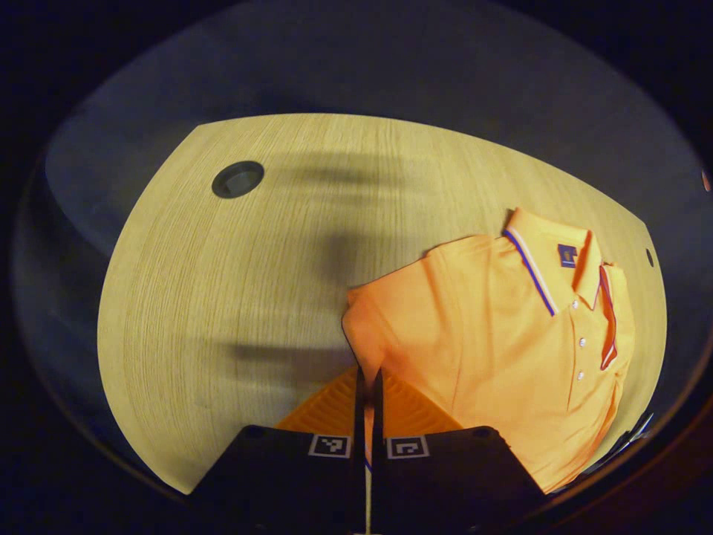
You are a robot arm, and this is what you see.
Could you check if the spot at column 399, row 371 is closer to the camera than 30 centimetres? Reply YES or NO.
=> YES.
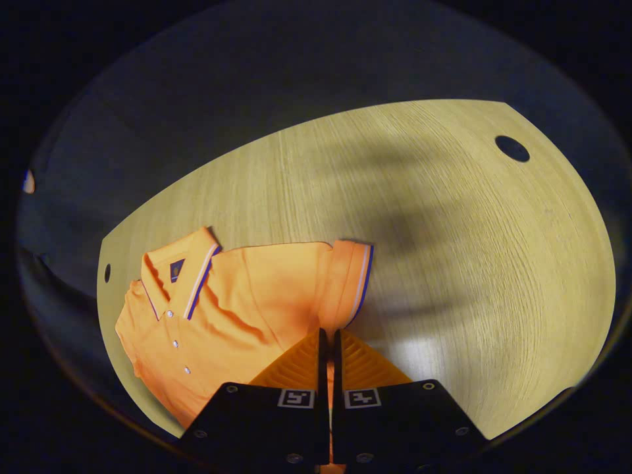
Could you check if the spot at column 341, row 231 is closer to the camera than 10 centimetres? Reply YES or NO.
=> NO.
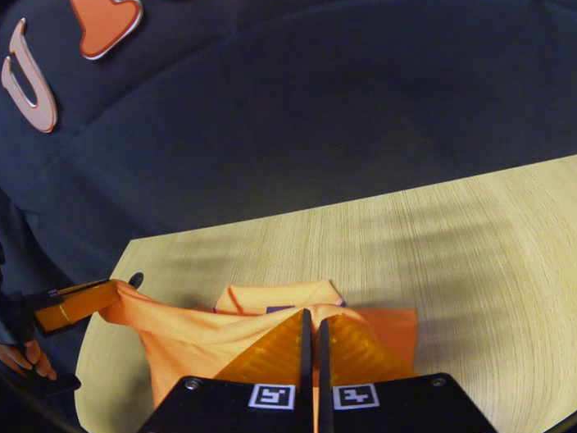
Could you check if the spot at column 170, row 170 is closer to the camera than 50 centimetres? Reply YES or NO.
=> YES.
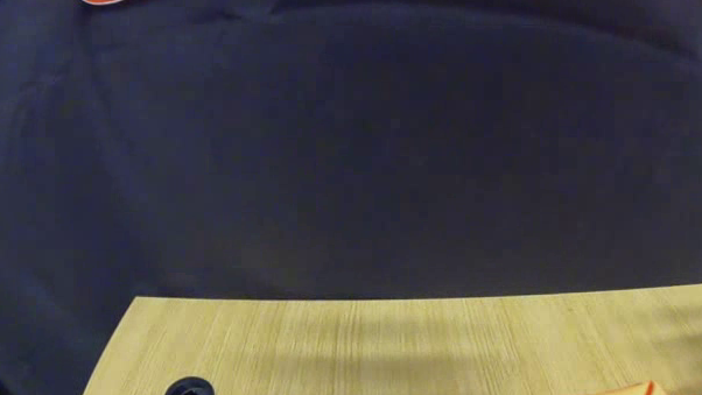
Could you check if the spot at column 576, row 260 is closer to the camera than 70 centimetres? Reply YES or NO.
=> YES.
